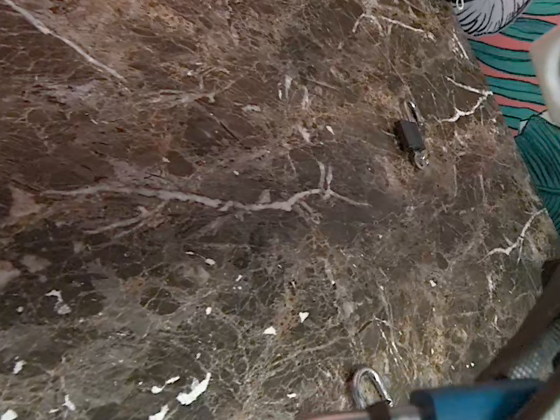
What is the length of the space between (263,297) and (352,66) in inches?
10.14

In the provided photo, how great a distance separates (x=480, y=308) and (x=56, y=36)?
1.260 feet

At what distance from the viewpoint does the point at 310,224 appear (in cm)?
38.4

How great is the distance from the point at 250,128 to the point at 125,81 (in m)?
0.083

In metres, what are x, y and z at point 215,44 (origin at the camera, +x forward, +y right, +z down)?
(0.405, -0.041, -0.113)

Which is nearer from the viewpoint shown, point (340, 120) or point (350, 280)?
point (350, 280)

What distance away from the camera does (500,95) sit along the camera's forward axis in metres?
0.738

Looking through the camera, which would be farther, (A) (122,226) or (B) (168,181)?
(B) (168,181)

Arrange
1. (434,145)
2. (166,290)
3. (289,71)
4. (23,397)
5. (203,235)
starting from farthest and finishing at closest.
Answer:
(434,145), (289,71), (203,235), (166,290), (23,397)

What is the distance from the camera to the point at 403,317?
0.398 meters

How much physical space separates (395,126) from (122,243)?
0.949ft

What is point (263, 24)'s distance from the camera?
445 mm

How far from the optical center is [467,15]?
0.761m

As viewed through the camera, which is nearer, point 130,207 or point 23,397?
point 23,397

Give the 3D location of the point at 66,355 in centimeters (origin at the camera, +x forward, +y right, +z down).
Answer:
(27.0, -9.4, 6.5)

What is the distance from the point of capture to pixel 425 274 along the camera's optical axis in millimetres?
434

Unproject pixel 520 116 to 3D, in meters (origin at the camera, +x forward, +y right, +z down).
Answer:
(0.718, 0.373, -0.141)

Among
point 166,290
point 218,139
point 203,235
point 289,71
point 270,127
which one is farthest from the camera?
point 289,71

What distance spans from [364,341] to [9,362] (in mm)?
206

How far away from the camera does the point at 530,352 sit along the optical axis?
119 millimetres

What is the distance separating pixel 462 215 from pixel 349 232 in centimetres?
17.4

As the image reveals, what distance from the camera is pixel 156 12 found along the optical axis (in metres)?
0.386

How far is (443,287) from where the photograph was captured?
44.2 centimetres
